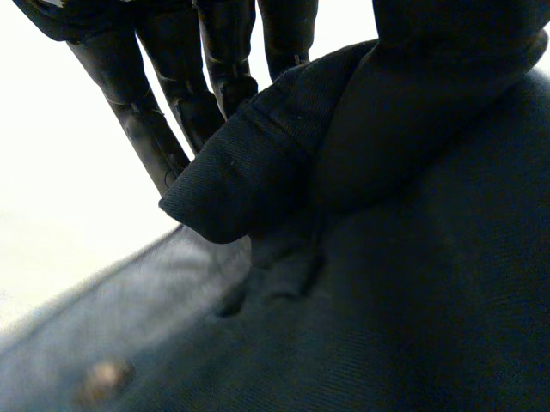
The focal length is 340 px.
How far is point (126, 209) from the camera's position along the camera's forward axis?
1.960ft

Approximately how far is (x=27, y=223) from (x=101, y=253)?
0.125 meters

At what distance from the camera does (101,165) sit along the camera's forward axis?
0.607 m

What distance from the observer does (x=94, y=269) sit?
21.57 inches

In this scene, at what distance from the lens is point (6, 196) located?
545mm

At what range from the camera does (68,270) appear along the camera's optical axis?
21.07 inches

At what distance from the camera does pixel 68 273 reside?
53.4 cm

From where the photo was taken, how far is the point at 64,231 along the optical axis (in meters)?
0.556

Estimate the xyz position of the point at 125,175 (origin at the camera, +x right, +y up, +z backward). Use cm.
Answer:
(-27.6, 6.1, -61.4)

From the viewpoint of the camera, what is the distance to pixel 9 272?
1.667 feet

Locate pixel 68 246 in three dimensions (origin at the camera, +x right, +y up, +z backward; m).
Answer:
(-0.341, -0.062, -0.550)

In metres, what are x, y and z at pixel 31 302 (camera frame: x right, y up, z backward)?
(-0.366, -0.141, -0.500)

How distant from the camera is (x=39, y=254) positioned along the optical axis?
53.2cm
